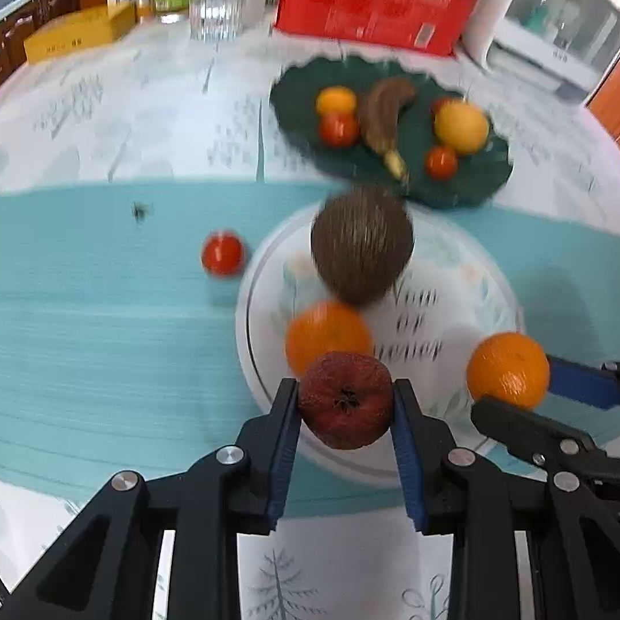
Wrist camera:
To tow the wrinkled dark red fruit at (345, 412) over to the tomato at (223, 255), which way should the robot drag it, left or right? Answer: left
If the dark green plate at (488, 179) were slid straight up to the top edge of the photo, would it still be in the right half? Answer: yes
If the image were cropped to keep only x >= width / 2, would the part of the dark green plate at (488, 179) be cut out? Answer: no
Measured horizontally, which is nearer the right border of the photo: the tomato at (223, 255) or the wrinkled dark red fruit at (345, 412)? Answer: the wrinkled dark red fruit
